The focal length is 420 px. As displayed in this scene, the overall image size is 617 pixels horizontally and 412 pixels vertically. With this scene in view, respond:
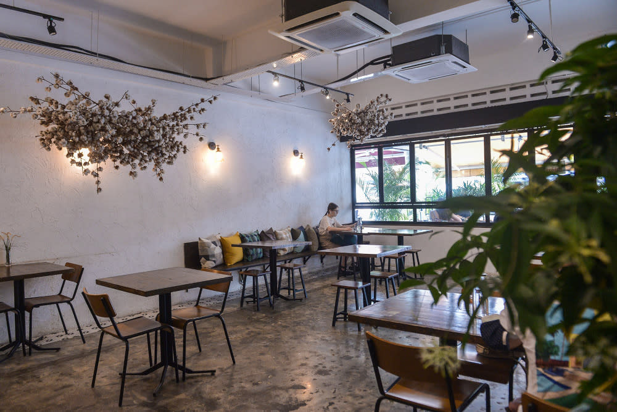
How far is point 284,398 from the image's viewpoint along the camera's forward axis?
3309mm

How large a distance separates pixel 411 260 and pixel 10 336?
6991 millimetres

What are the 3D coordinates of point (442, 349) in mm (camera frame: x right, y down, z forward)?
(303, 323, 956)

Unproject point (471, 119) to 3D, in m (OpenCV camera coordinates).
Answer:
(3.14, -1.66, 8.14)

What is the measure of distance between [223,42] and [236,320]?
13.6ft

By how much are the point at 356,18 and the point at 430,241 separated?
5682mm

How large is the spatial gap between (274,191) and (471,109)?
4.10m

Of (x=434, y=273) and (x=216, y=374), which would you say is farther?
(x=216, y=374)

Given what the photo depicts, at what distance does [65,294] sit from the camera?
532cm

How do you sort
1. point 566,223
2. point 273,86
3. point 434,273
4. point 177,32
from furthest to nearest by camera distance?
point 273,86 → point 177,32 → point 434,273 → point 566,223

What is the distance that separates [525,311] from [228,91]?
7187mm

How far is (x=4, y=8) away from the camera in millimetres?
4648

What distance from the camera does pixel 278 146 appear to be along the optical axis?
27.0 feet

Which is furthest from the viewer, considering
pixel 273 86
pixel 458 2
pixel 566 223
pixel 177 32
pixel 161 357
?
pixel 273 86

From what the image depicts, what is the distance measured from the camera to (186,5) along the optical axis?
530cm

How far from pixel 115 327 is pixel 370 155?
7514 mm

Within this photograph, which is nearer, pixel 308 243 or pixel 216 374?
pixel 216 374

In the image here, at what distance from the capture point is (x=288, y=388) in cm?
348

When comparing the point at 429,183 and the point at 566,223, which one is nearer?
the point at 566,223

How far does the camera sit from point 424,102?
8695 mm

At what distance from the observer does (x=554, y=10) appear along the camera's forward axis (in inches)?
229

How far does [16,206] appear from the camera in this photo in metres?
4.93

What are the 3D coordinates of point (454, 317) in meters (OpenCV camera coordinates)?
(0.90, 0.68, 2.61)
